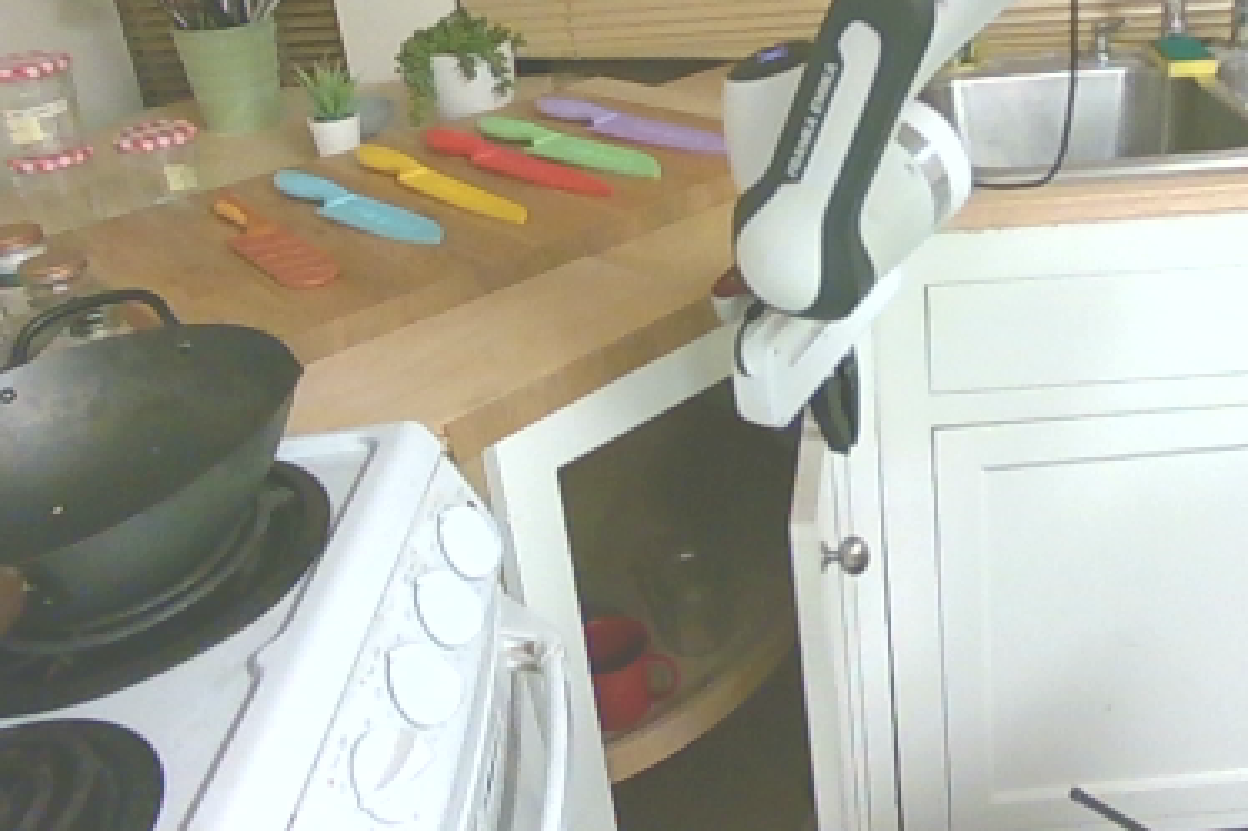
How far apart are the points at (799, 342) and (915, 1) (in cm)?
34.6
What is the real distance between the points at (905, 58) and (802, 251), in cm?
14.7
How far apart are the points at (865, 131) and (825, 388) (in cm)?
33.7
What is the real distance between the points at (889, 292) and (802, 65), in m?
0.252
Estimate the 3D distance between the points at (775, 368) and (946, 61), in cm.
30.5
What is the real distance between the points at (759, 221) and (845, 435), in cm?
30.9
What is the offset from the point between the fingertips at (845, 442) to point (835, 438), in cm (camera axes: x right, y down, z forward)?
-0.8, -0.4, -1.0
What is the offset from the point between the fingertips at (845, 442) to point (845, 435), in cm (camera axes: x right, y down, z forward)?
-0.1, -0.9, -2.2
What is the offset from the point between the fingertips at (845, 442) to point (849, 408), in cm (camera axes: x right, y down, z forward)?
0.2, -3.1, -2.7
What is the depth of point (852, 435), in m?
1.076
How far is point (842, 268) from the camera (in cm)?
80.1
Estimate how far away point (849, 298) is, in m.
0.815
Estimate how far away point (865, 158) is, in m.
0.756
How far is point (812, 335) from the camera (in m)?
0.991
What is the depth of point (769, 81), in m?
0.883
